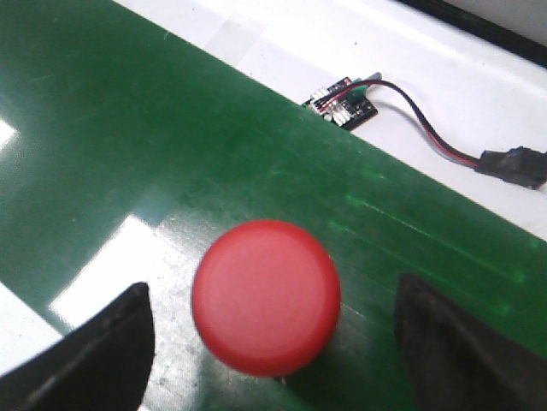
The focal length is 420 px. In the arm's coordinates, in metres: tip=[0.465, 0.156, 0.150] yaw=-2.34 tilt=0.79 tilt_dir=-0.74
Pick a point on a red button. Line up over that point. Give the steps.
Red button: at (267, 290)
Going straight down, the gripper lands at: (281, 311)
Offset right in the image ≈ -0.003 m
Offset up in the image ≈ 0.004 m
Image right, in the arm's axes = (cos(yaw), sin(yaw)) = (cos(-2.34), sin(-2.34)) = (-0.696, -0.718)
Image up, in the arm's axes = (-sin(yaw), cos(yaw)) = (0.718, -0.696)
Move = offset right × image right + offset up × image up = -0.003 × (-0.696, -0.718) + 0.004 × (0.718, -0.696) = (0.005, -0.001) m
New position = tip + move = (0.465, 0.156) + (0.005, -0.001) = (0.470, 0.155) m
Length of the move = √(0.005² + (-0.001)²) = 0.005 m
Lined up to begin with (within 0.02 m)? 0.005 < 0.02, so yes
